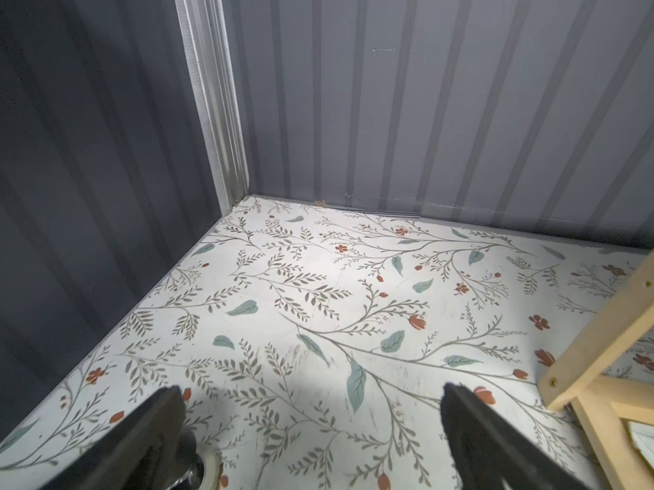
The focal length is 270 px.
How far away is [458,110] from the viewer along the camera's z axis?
0.368 meters

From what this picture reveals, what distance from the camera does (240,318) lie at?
0.269m

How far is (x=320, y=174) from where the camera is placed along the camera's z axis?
0.464 metres

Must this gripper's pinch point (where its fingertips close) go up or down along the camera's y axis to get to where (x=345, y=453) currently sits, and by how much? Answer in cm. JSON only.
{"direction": "down", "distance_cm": 8.3}

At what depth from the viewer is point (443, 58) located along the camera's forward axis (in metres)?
0.341

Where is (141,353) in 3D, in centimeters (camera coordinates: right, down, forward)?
(-16.8, 9.2, 23.7)

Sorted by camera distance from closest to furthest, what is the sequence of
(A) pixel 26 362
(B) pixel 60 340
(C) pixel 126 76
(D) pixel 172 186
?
(A) pixel 26 362 → (B) pixel 60 340 → (C) pixel 126 76 → (D) pixel 172 186

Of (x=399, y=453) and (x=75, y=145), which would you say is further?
(x=75, y=145)

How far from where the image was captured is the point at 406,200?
45.3 centimetres

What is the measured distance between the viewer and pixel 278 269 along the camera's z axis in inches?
12.73

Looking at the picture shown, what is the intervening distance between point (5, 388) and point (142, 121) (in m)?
0.262

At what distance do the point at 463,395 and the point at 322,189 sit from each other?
1.362 feet

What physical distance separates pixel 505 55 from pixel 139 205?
1.477 feet

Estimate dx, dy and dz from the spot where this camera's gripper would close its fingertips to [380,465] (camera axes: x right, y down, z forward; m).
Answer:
(0.041, 0.086, 0.090)

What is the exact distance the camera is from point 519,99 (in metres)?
0.347

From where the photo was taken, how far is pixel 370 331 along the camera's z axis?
0.264m

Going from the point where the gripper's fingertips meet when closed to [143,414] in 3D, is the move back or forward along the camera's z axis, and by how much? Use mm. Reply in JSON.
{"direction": "back", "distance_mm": 19}

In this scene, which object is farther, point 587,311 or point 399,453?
point 587,311

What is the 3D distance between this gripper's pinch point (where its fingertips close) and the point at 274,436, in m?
0.130

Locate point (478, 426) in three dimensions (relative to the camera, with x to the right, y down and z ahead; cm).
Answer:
(4.1, 4.7, 7.9)

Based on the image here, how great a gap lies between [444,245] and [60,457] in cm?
40.9

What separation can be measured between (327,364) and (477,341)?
138mm

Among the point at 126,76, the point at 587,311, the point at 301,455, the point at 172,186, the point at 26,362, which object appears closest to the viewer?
the point at 301,455

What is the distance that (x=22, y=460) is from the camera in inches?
6.88

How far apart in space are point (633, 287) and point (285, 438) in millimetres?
226

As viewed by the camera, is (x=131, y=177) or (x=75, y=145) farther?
(x=131, y=177)

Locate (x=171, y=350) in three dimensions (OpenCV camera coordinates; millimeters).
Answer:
(-142, 90, 241)
